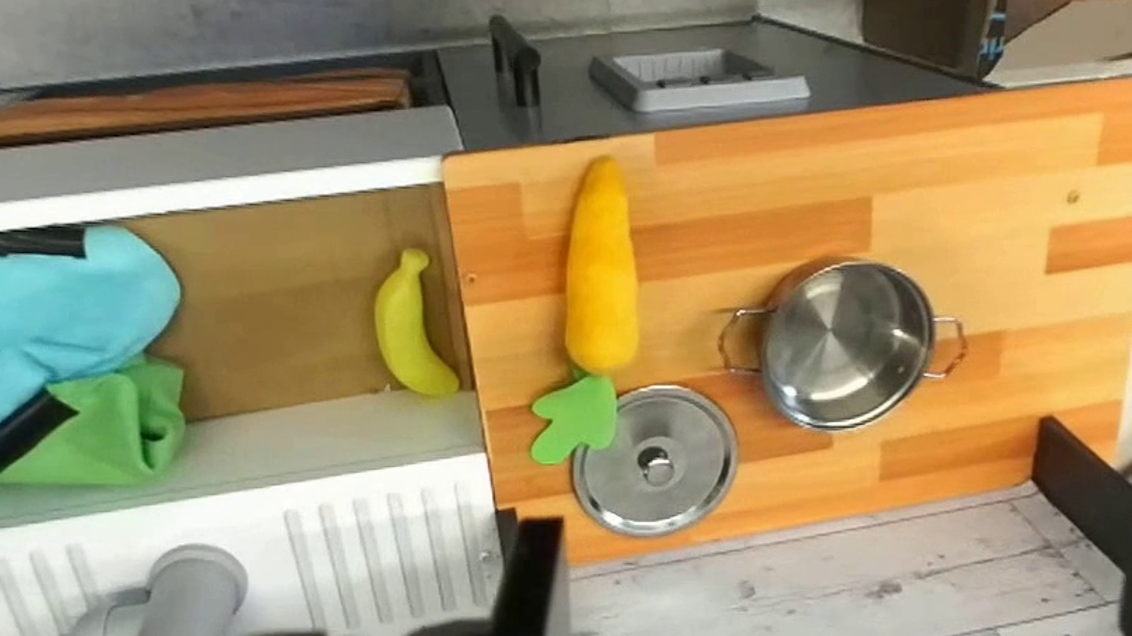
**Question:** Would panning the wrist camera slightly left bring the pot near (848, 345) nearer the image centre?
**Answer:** no

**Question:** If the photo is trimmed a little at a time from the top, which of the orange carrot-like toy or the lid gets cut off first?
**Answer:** the orange carrot-like toy

